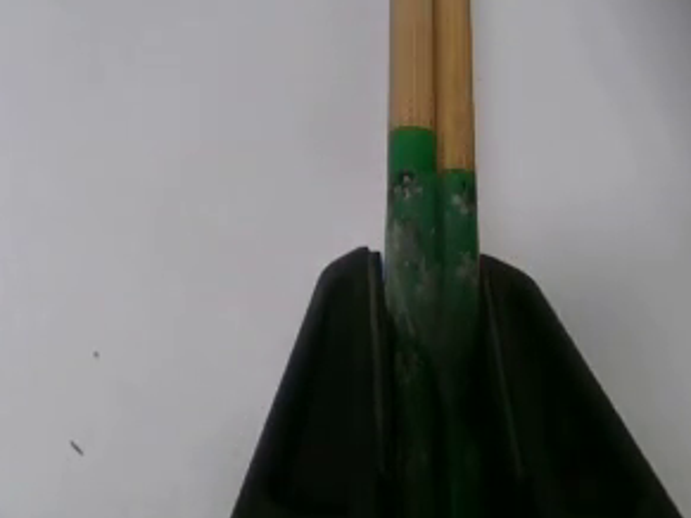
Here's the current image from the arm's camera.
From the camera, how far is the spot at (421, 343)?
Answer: It's 10.2 centimetres away.
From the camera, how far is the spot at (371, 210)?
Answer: It's 19.6 centimetres away.
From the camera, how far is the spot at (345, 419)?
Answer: It's 8.9 centimetres away.
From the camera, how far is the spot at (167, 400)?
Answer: It's 19.1 centimetres away.
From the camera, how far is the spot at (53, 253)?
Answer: It's 19.4 centimetres away.
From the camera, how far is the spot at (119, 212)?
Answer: It's 19.5 centimetres away.
